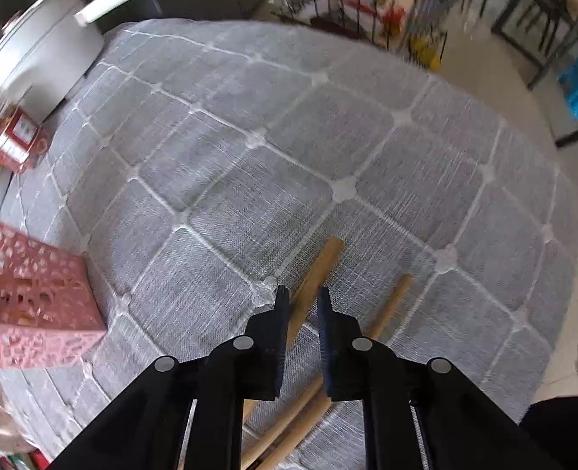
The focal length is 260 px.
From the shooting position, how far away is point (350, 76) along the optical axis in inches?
6.67

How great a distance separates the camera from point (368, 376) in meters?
0.07

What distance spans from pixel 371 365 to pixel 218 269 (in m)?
0.10

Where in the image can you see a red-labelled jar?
(16, 136)

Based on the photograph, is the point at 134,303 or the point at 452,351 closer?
the point at 452,351

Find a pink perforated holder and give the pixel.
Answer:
[35, 305]

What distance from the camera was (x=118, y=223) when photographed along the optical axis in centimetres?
15.9

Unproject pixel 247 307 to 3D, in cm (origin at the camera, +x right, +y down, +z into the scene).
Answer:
(-2.2, 3.9, 13.3)

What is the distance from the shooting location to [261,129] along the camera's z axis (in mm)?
164

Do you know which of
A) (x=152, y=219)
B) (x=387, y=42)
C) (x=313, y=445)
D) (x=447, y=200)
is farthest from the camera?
(x=387, y=42)

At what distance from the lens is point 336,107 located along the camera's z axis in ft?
0.53

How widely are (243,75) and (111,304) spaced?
206 mm

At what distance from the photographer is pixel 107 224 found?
0.527ft

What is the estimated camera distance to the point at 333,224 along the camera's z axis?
0.14m

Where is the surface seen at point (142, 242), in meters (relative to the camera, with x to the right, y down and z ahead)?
(-0.099, 0.005, 0.152)

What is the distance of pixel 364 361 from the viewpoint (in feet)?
0.24

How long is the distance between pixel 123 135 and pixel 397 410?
263mm

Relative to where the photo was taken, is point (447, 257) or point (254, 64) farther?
point (254, 64)

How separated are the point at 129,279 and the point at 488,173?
10.03 inches

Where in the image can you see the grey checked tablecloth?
(346, 136)
